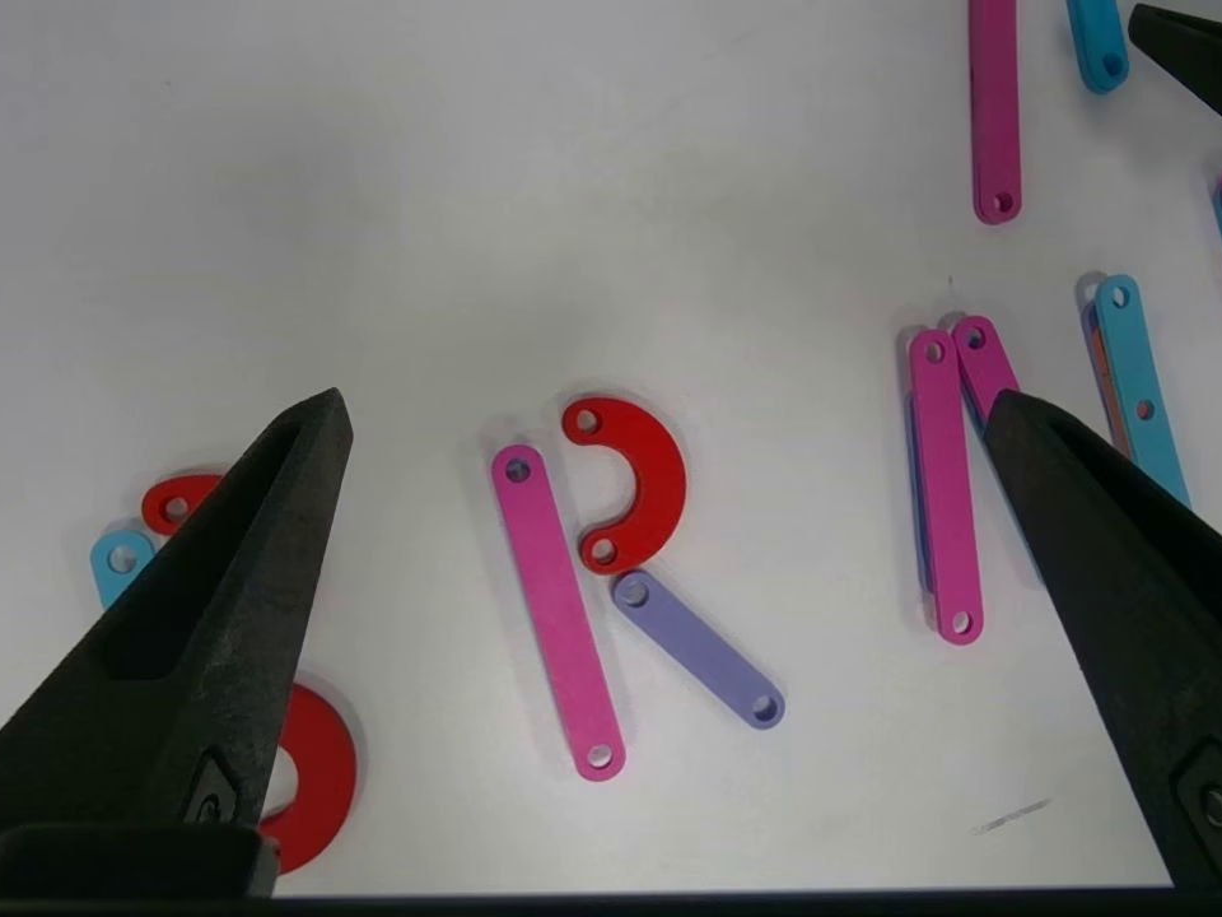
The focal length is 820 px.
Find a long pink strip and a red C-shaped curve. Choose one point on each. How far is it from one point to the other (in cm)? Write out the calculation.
Long pink strip: pixel (932, 358), depth ≈ 34.1 cm
Red C-shaped curve: pixel (603, 422), depth ≈ 31.8 cm
Offset across the image ≈ 13.9 cm
Depth offset = 34.1 - 31.8 = 2.3 cm
Total distance = √(offset across the image² + depth offset²) = √(13.9² + 2.3²) = 14.1 cm
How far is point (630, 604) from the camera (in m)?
0.320
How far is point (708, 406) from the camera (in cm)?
33.0
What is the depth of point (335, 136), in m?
0.307
